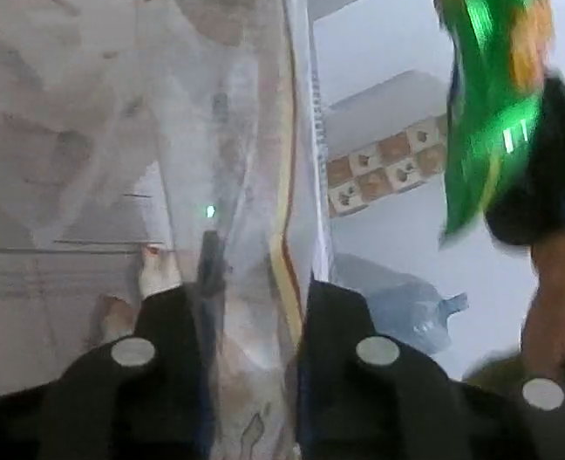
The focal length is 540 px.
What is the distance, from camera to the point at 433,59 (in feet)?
5.796

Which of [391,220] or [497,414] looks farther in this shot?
[391,220]

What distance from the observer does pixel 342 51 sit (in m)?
1.542

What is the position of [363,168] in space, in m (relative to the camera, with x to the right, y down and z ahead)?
(0.253, -0.187, 1.661)

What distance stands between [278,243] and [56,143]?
0.197 metres

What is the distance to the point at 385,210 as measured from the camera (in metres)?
1.788

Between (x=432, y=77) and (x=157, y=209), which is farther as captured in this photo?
(x=432, y=77)

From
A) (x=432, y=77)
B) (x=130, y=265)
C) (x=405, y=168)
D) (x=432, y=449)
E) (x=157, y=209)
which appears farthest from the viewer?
(x=432, y=77)

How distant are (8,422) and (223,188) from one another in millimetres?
52

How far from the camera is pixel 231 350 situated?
0.091 metres

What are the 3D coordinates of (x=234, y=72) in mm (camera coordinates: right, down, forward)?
(-8, -26, 86)

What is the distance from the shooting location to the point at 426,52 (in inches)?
66.89

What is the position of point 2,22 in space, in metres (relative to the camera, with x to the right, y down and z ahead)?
(-0.143, -0.101, 0.231)

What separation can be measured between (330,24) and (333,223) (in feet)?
2.334

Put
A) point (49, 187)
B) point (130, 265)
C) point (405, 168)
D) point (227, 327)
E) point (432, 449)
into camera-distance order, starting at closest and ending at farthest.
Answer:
point (432, 449), point (227, 327), point (49, 187), point (130, 265), point (405, 168)

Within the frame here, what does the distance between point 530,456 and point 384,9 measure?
1472 mm

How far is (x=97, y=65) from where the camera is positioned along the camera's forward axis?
30.1 cm

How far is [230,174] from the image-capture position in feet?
0.293

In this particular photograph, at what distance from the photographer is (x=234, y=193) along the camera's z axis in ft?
0.294

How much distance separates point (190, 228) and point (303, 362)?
0.098 ft

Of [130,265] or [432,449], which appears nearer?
[432,449]

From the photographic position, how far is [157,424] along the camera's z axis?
0.076m

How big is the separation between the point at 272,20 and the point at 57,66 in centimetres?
22.3
